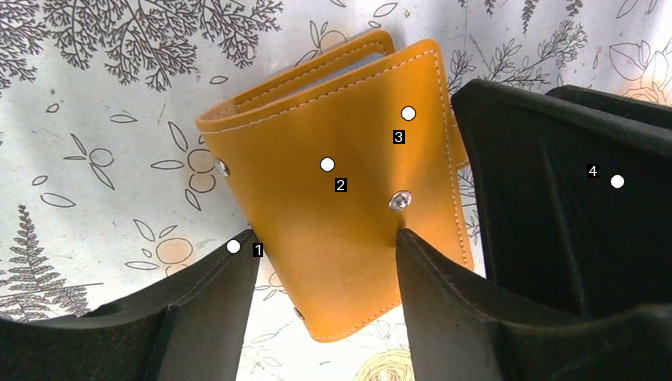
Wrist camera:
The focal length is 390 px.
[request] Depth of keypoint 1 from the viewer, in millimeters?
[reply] I'd say 121 mm.
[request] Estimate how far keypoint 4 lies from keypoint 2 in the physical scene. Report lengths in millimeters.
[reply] Somewhere around 75 mm.
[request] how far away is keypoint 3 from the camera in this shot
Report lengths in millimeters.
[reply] Estimated at 123 mm.
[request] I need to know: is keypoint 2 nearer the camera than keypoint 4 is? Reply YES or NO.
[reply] NO
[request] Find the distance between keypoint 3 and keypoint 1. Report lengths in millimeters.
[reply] Estimated: 70 mm.
